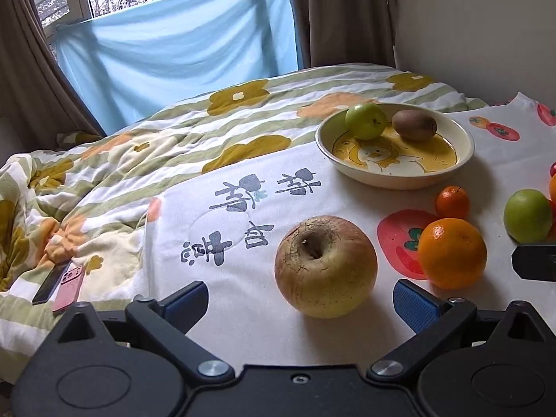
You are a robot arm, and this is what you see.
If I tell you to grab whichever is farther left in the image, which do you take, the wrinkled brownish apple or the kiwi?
The wrinkled brownish apple

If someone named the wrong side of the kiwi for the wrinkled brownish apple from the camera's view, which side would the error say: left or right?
Right

